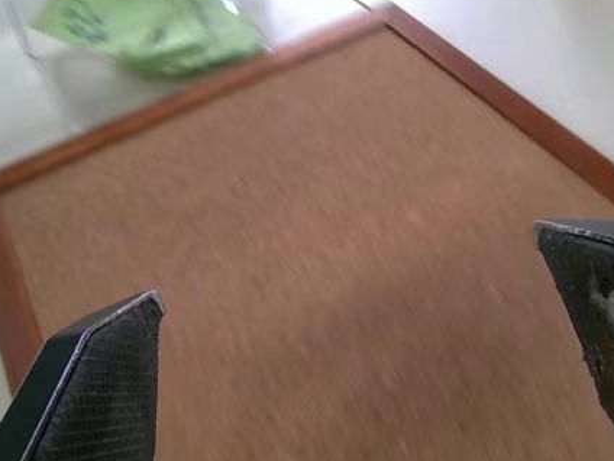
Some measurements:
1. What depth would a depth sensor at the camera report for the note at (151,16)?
~0.390 meters.
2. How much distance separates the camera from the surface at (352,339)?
~0.248 meters.
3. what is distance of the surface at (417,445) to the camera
~0.216 meters.
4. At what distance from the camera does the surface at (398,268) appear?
~0.272 meters.
